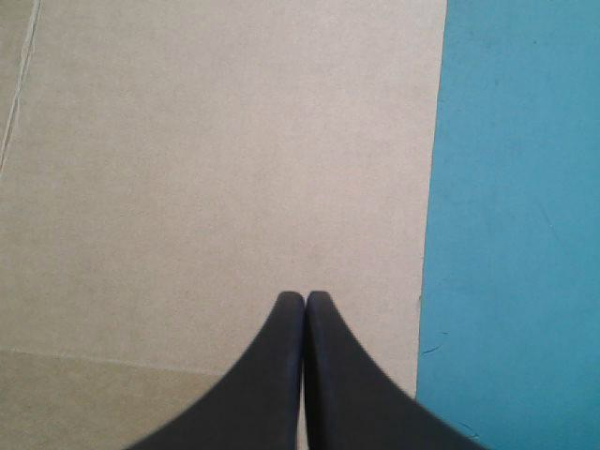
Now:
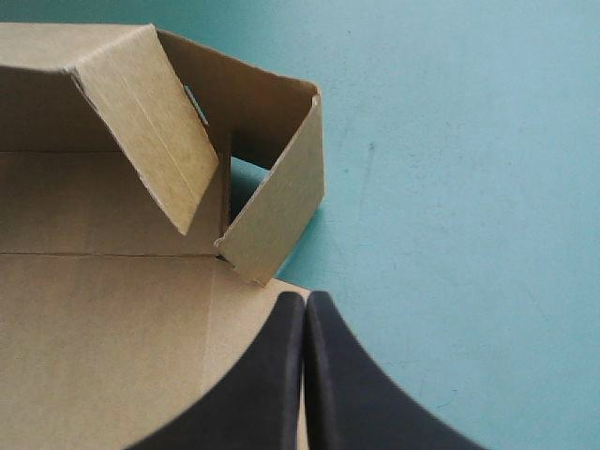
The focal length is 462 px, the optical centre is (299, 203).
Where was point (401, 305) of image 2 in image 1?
[385, 229]
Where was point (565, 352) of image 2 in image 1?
[580, 284]
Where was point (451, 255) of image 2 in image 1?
[451, 165]
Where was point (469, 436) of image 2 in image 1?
[459, 385]
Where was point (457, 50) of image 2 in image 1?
out of view
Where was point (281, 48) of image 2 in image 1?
out of view
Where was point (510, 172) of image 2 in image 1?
[533, 54]
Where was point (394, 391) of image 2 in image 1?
on the gripper
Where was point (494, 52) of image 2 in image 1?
out of view
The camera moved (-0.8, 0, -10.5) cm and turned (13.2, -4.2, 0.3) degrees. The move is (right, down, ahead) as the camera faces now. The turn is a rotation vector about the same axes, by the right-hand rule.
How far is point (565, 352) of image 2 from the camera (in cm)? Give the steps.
In image 1: (580, 284)
Lens distortion: small
Corrected for the turn = (580, 284) rotated by (-13.2, 4.2, -0.3) degrees = (653, 406)
Disparity in x = 653 - 565 = 88 px
Pixels from centre = 653 - 299 = 354 px
Depth = (focal length * move right - pixels from centre * move ahead) / disparity = (462 * (-0.8) - 354 * (-10.5)) / 88 = (-369.6 - (-3717)) / 88 = 3347.4 / 88 = 38.0 cm
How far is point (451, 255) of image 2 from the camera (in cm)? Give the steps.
In image 1: (451, 165)
Lens distortion: small
Corrected for the turn = (451, 165) rotated by (-13.2, 4.2, -0.3) degrees = (491, 272)
Disparity in x = 491 - 451 = 40 px
Pixels from centre = 491 - 299 = 192 px
Depth = (focal length * move right - pixels from centre * move ahead) / disparity = (462 * (-0.8) - 192 * (-10.5)) / 40 = (-369.6 - (-2016)) / 40 = 1646.4 / 40 = 41.2 cm
